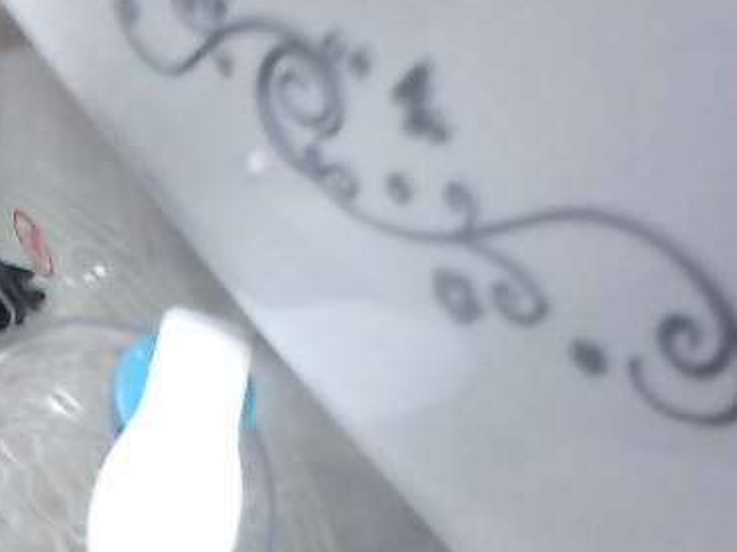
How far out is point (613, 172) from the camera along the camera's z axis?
0.243 feet

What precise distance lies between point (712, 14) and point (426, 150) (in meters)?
0.031

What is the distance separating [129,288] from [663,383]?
0.200m

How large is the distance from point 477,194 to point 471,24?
0.053 ft

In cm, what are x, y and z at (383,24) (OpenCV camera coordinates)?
(0.1, -2.4, 8.4)

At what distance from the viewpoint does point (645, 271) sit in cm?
7.6

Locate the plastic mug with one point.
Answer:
(62,539)

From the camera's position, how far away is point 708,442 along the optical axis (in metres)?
0.080

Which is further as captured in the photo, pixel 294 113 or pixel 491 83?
pixel 294 113

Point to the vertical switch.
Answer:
(174, 489)

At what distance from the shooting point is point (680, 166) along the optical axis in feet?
0.229

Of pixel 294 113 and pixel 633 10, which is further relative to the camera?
pixel 294 113

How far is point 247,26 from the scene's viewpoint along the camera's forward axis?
0.321 ft

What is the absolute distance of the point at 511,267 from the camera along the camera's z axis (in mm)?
87

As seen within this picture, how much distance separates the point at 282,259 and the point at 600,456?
0.149 ft

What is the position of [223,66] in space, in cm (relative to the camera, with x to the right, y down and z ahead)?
(-1.7, -2.5, 10.4)

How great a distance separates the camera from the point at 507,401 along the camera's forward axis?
0.314ft

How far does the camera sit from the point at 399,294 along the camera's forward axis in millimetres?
101

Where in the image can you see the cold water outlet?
[134, 375]
